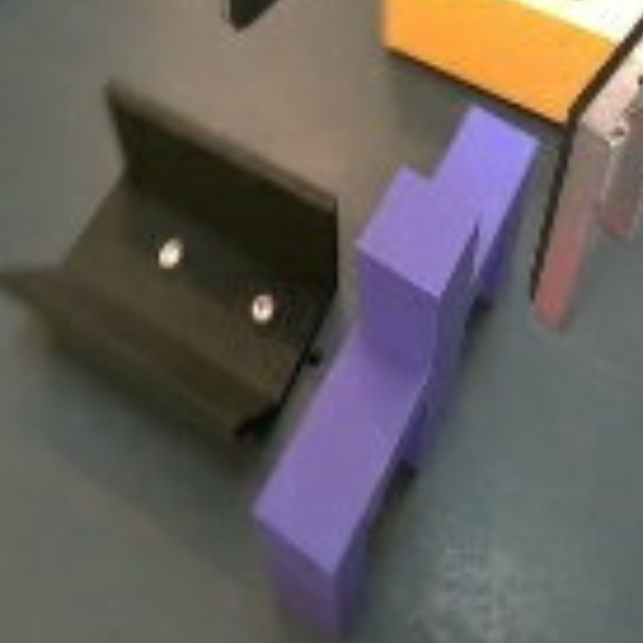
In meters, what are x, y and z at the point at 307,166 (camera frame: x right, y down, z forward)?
(-0.007, -0.060, 0.377)

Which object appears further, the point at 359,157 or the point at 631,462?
the point at 359,157

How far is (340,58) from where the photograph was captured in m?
0.408

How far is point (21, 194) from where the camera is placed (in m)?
0.378

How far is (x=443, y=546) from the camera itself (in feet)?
0.971

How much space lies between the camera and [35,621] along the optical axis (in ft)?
0.956

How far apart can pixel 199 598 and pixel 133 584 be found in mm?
27

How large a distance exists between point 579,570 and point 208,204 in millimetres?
203

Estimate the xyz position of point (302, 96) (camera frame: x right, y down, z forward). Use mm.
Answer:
(-10, -93, 397)

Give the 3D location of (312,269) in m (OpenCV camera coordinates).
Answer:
(-0.004, -0.018, 0.337)

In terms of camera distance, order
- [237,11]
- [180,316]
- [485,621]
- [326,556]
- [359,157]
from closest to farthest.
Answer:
[237,11] → [326,556] → [485,621] → [180,316] → [359,157]

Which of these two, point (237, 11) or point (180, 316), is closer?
point (237, 11)

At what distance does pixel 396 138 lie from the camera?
0.383 m

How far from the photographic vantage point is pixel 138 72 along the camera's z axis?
409mm

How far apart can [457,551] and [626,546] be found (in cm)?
6.8

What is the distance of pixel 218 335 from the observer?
0.331 meters

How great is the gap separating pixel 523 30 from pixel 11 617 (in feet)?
0.980

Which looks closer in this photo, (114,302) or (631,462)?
(631,462)

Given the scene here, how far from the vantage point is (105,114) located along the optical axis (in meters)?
0.398

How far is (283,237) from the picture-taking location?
33.3 centimetres

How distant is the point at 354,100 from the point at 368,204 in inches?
2.13

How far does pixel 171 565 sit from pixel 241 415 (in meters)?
0.055

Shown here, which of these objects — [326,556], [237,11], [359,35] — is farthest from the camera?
[359,35]
